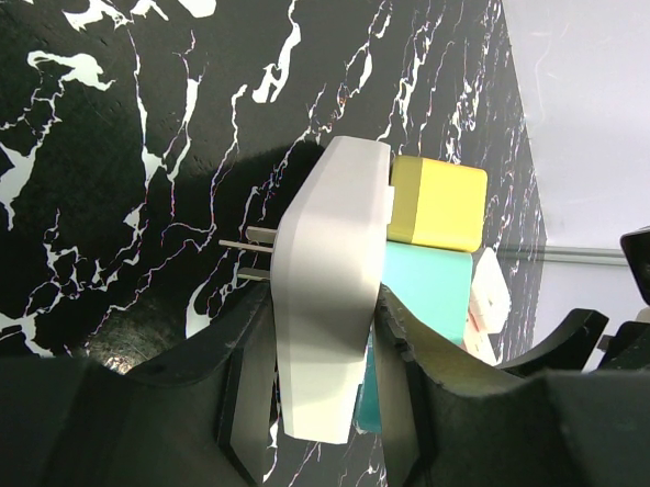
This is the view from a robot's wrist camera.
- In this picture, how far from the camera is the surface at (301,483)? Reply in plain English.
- The distance between the lens and the surface at (301,483) is 0.230 m.
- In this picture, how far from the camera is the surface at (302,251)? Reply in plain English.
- The distance between the lens and the surface at (302,251) is 0.120 m.
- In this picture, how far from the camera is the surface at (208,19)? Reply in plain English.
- The distance between the lens and the surface at (208,19) is 0.166 m.
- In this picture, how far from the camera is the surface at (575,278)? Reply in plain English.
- The distance between the lens and the surface at (575,278) is 0.917 m.
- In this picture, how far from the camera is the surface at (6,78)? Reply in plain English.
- The distance between the lens and the surface at (6,78) is 0.113 m.
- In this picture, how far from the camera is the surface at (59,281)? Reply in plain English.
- The distance between the lens and the surface at (59,281) is 0.127 m.
